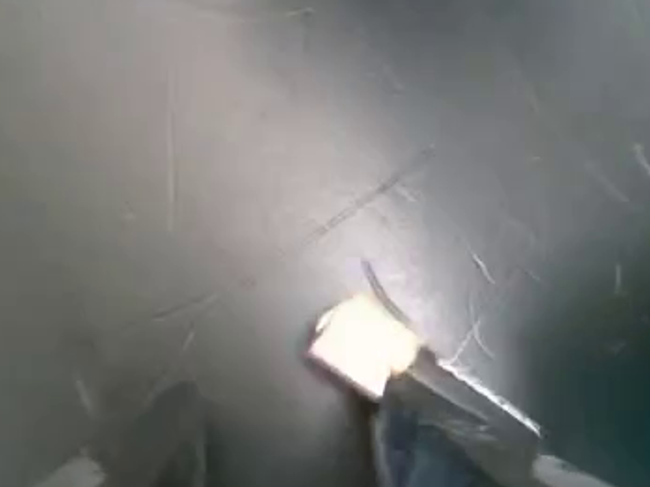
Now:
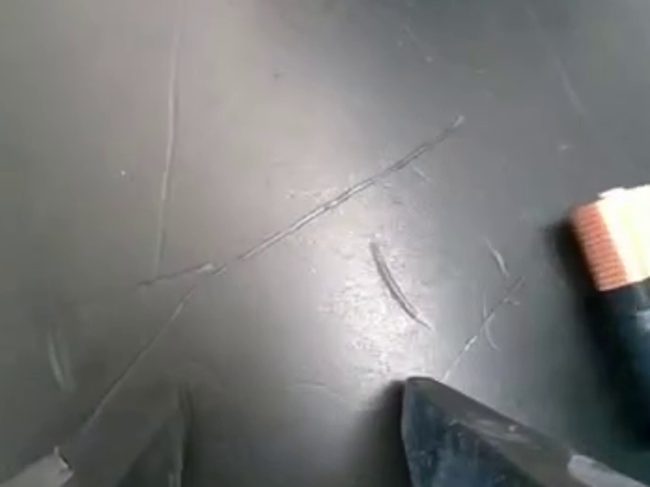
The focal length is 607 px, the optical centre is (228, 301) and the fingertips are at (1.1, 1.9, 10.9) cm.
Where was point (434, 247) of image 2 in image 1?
[421, 261]
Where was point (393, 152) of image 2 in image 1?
[378, 177]
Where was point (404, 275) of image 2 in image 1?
[394, 289]
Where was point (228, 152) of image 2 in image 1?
[227, 189]
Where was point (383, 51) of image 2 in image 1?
[362, 87]
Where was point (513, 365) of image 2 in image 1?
[502, 365]
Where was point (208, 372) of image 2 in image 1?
[221, 391]
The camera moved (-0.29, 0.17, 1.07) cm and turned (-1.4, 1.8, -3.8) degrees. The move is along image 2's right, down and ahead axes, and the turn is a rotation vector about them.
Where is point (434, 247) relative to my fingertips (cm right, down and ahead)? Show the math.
Match in image 1: (421, 261)
Lens distortion: small
With the camera's turn undone = (421, 261) rotated by (1.4, -1.8, 3.8) degrees = (403, 259)
Shift in x = 403 - 434 = -31 px
Pixels from centre = 403 - 228 = 175 px
Depth = (focal length * move right - pixels from centre * move ahead) / shift = (607 * (-0.29) - 175 * 1.07) / (-31) = (-176.03 - 187.25) / (-31) = -363.28 / (-31) = 11.7 cm
Right of the camera = (x - centre x) * depth / focal length = (434 - 228) * 11.7 / 607 = 4.0 cm
Down from the camera = (y - centre y) * depth / focal length = (247 - 301) * 11.7 / 607 = -1.0 cm
Offset = (right, down, depth) - fingertips = (4.0, -1.0, 11.7) - (1.1, 1.9, 10.9) = (2.9, -2.9, 0.8) cm
Between the fingers? no
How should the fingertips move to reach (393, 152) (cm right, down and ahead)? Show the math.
Match in image 1: (378, 177)
Lens distortion: small
With the camera's turn undone = (378, 177) rotated by (1.4, -1.8, 3.8) degrees = (367, 172)
Shift in x = 367 - 393 = -26 px
Pixels from centre = 367 - 228 = 139 px
Depth = (focal length * move right - pixels from centre * move ahead) / shift = (607 * (-0.29) - 139 * 1.07) / (-26) = (-176.03 - 148.73) / (-26) = -324.76 / (-26) = 12.5 cm
Right of the camera = (x - centre x) * depth / focal length = (393 - 228) * 12.5 / 607 = 3.4 cm
Down from the camera = (y - centre y) * depth / focal length = (152 - 301) * 12.5 / 607 = -3.1 cm
Offset = (right, down, depth) - fingertips = (3.4, -3.1, 12.5) - (1.1, 1.9, 10.9) = (2.3, -5.0, 1.6) cm
Between the fingers? no
